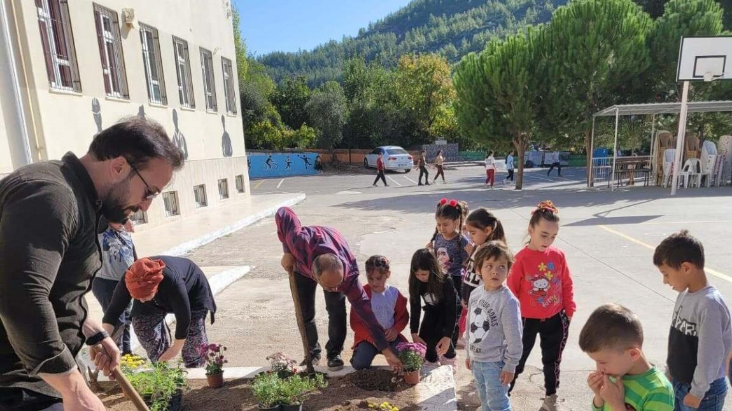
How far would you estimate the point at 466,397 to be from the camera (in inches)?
121

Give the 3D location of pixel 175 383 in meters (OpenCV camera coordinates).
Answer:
(-1.18, 1.10, 2.55)

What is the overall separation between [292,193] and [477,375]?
14.0 meters

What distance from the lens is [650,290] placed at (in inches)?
193

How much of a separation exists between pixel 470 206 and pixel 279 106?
92.7 feet

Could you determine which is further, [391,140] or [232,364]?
[391,140]

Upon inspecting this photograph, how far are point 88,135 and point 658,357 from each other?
8972 millimetres

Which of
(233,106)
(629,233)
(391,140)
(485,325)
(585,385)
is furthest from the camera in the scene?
(391,140)

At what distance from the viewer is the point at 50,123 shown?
22.0ft

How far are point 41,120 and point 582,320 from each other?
809 centimetres

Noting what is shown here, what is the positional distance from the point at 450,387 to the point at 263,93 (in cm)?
3605

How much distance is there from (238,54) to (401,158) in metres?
20.9

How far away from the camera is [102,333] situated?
2.10 metres

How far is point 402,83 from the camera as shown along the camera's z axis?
35812mm

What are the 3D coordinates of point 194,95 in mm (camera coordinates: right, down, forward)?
(-4757, -3063, 11414)

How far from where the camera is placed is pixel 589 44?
1434 cm

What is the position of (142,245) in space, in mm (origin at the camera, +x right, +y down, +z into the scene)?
(-3984, 708, 7328)

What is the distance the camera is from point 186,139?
10820mm

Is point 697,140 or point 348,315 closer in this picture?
point 348,315

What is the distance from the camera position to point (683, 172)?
13.9 metres

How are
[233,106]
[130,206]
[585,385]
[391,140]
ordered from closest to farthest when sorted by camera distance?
[130,206], [585,385], [233,106], [391,140]

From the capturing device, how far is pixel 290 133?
33281 millimetres
